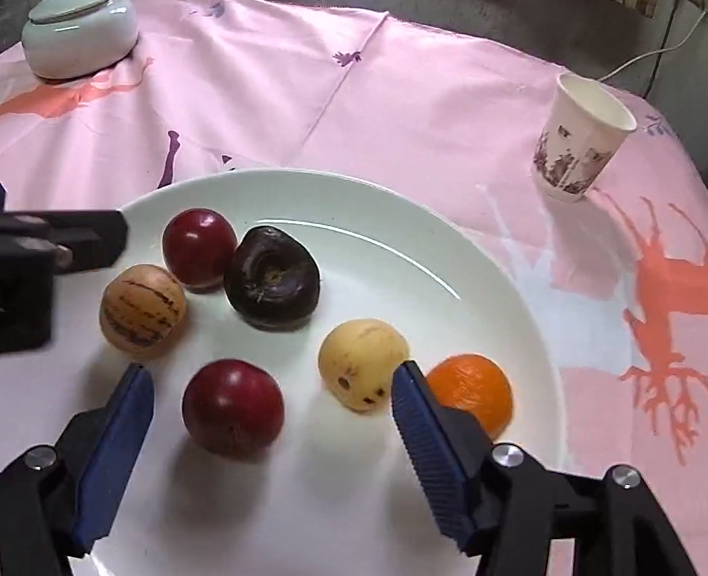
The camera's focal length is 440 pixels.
> what depth is the point at (x=335, y=259) at
0.238 meters.
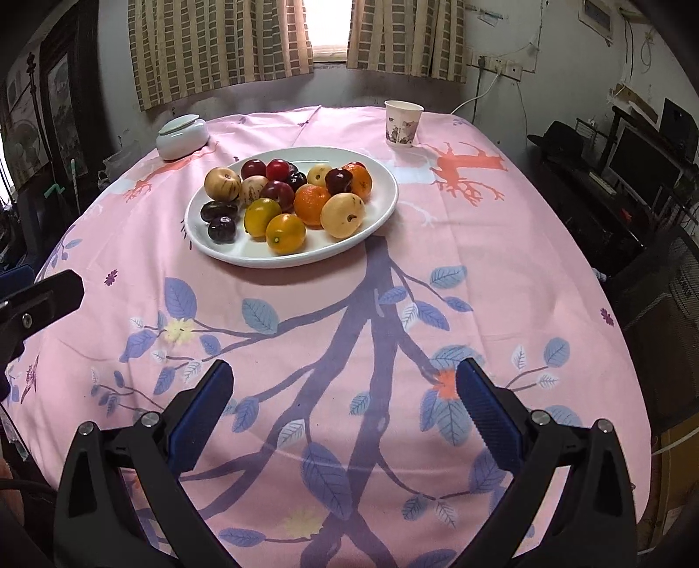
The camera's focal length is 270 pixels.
> what depth is the point at (x=287, y=251) at
0.243 meters.
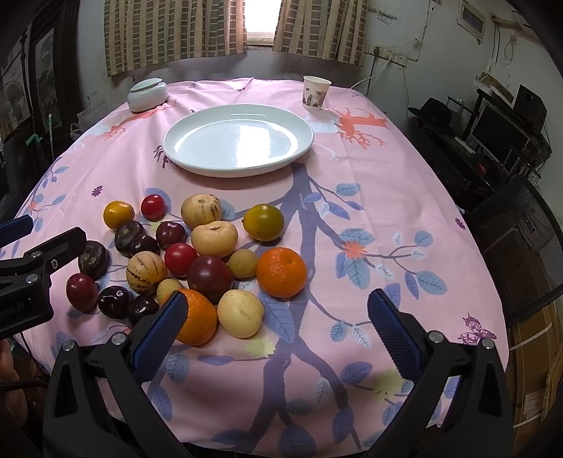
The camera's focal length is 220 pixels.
> what depth is the point at (x=348, y=234) at
0.242 meters.
